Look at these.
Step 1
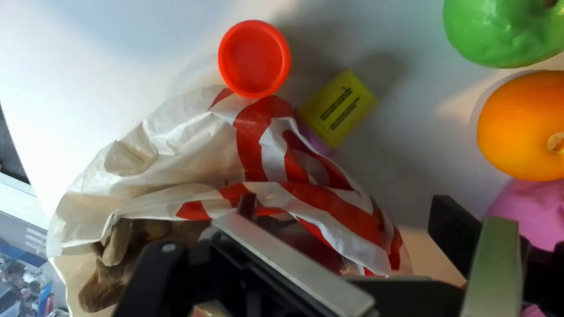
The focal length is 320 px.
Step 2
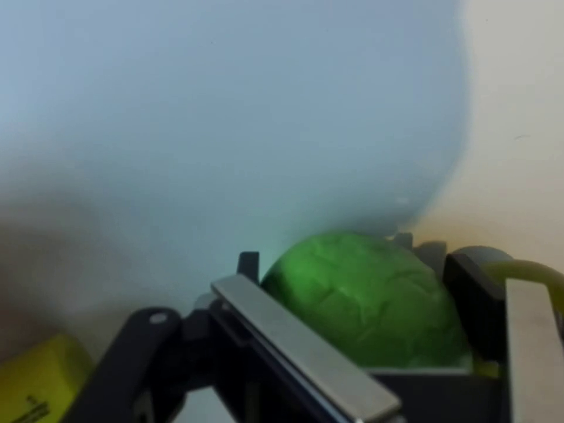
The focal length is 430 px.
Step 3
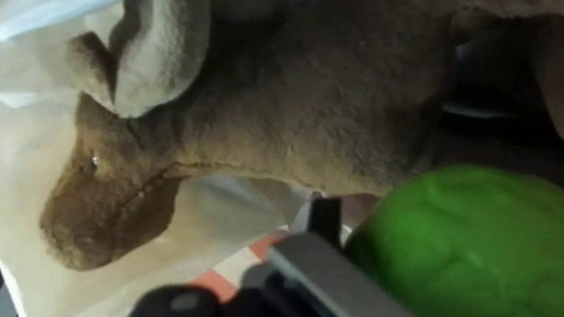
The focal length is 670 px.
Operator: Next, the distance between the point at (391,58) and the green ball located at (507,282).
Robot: ~8.2 centimetres.
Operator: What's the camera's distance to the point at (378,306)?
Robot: ~10.3 centimetres.
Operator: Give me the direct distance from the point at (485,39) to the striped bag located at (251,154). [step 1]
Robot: ~17.8 centimetres.
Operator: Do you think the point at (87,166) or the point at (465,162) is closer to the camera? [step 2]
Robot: The point at (87,166).
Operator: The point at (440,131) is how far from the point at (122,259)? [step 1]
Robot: ~30.6 centimetres.
